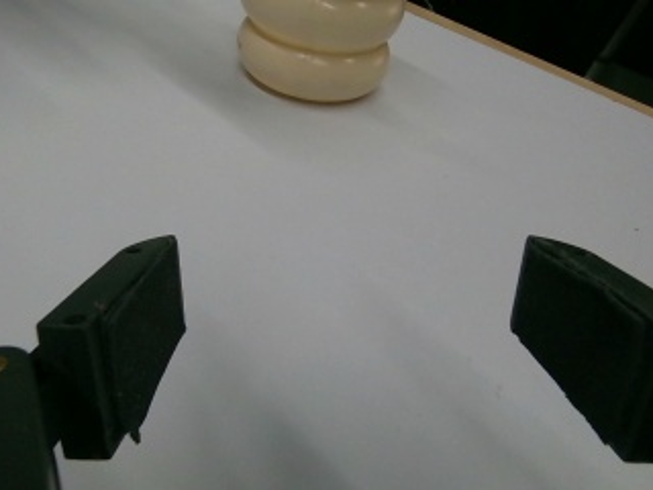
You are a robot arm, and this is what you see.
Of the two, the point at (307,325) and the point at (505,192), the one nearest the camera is the point at (307,325).
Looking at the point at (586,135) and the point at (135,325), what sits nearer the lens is the point at (135,325).
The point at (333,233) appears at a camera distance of 20.3 cm.
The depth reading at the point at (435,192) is 23.8 cm.
